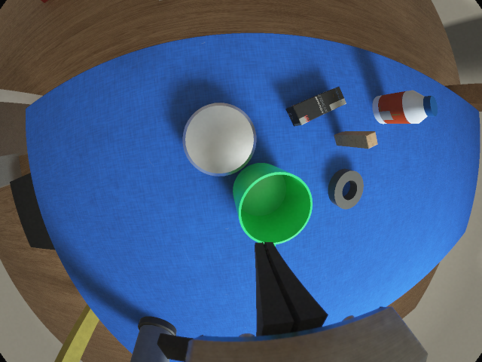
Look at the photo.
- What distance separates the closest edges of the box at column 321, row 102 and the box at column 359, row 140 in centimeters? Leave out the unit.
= 3.8
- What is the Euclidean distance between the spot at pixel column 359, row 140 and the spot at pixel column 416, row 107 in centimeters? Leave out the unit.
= 11.9
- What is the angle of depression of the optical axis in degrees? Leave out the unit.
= 76
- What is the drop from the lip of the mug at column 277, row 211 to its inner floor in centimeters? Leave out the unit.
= 7.3
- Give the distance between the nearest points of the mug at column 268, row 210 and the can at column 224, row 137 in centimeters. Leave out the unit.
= 0.8
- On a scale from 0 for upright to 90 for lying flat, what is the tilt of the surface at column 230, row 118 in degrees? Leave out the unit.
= 90
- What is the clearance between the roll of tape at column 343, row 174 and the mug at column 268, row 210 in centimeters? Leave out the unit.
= 7.3
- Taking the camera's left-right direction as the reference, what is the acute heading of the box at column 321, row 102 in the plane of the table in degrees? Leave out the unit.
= 27
